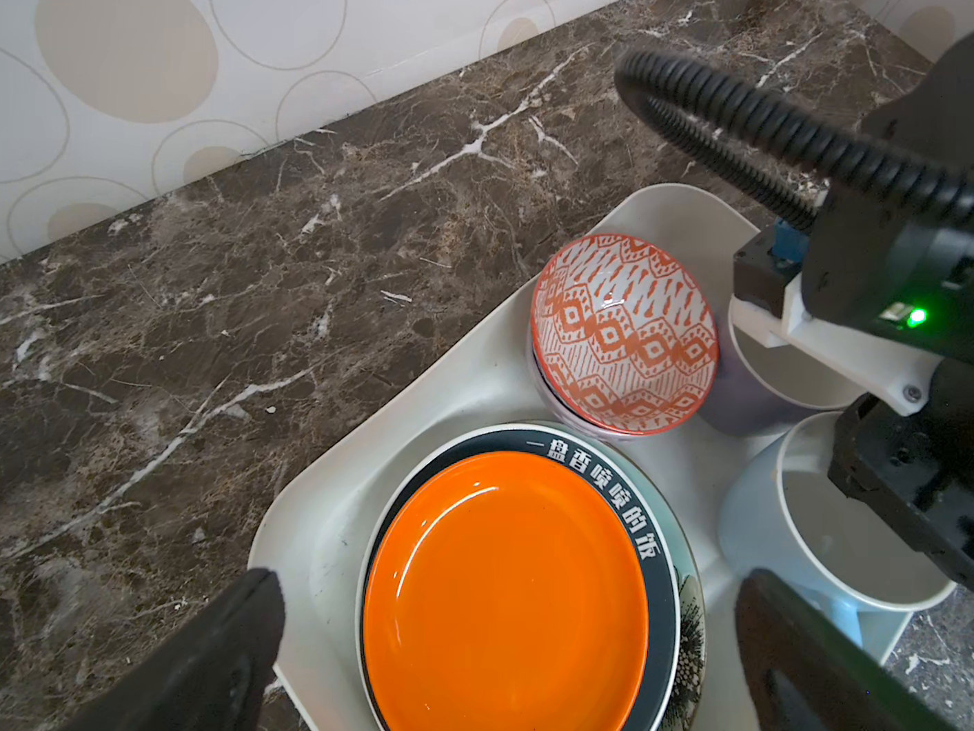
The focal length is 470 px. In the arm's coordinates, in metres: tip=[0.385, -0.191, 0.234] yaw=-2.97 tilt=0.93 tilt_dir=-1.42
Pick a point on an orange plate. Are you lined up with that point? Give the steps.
Orange plate: pixel (498, 547)
Going straight down, the gripper lands at: (496, 587)
Error right in the picture ≈ 0.000 m
Error up in the picture ≈ 0.019 m
Picture right, in the arm's axes = (cos(yaw), sin(yaw)) = (cos(-2.97), sin(-2.97)) = (-0.985, -0.171)
Picture up, in the arm's axes = (-sin(yaw), cos(yaw)) = (0.171, -0.985)
Move = error right * picture right + error up * picture up = 0.000 * (-0.985, -0.171) + 0.019 * (0.171, -0.985) = (0.003, -0.019) m
Goal = tip + move = (0.385, -0.191) + (0.003, -0.019) = (0.388, -0.210) m
Distance to move = sqrt(0.003^2 + (-0.019)^2) = 0.019 m
Lined up (within 0.02 m)? 0.019 < 0.02, so yes
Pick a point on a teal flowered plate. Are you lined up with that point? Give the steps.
Teal flowered plate: pixel (691, 626)
Going straight down, the gripper lands at: (496, 587)
Error right in the picture ≈ 0.113 m
Error up in the picture ≈ -0.020 m
Picture right, in the arm's axes = (cos(yaw), sin(yaw)) = (cos(-2.97), sin(-2.97)) = (-0.985, -0.171)
Picture up, in the arm's axes = (-sin(yaw), cos(yaw)) = (0.171, -0.985)
Move = error right * picture right + error up * picture up = 0.113 * (-0.985, -0.171) + (-0.020) * (0.171, -0.985) = (-0.115, 0.000) m
Goal = tip + move = (0.385, -0.191) + (-0.115, 0.000) = (0.270, -0.191) m
Distance to move = sqrt((-0.115)^2 + 0.000^2) = 0.115 m
Lined up (within 0.02 m)? 0.115 >= 0.02, so no
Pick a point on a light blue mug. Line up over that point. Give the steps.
Light blue mug: pixel (748, 512)
Going straight down, the gripper lands at: (496, 587)
Error right in the picture ≈ 0.134 m
Error up in the picture ≈ 0.033 m
Picture right, in the arm's axes = (cos(yaw), sin(yaw)) = (cos(-2.97), sin(-2.97)) = (-0.985, -0.171)
Picture up, in the arm's axes = (-sin(yaw), cos(yaw)) = (0.171, -0.985)
Move = error right * picture right + error up * picture up = 0.134 * (-0.985, -0.171) + 0.033 * (0.171, -0.985) = (-0.126, -0.055) m
Goal = tip + move = (0.385, -0.191) + (-0.126, -0.055) = (0.259, -0.246) m
Distance to move = sqrt((-0.126)^2 + (-0.055)^2) = 0.137 m
Lined up before moving (within 0.02 m)? 0.137 >= 0.02, so no
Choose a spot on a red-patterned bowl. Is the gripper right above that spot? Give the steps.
Red-patterned bowl: pixel (627, 333)
Going straight down, the gripper lands at: (496, 587)
Error right in the picture ≈ 0.089 m
Error up in the picture ≈ 0.146 m
Picture right, in the arm's axes = (cos(yaw), sin(yaw)) = (cos(-2.97), sin(-2.97)) = (-0.985, -0.171)
Picture up, in the arm's axes = (-sin(yaw), cos(yaw)) = (0.171, -0.985)
Move = error right * picture right + error up * picture up = 0.089 * (-0.985, -0.171) + 0.146 * (0.171, -0.985) = (-0.063, -0.159) m
Goal = tip + move = (0.385, -0.191) + (-0.063, -0.159) = (0.322, -0.350) m
Distance to move = sqrt((-0.063)^2 + (-0.159)^2) = 0.171 m
Lined up (within 0.02 m)? 0.171 >= 0.02, so no
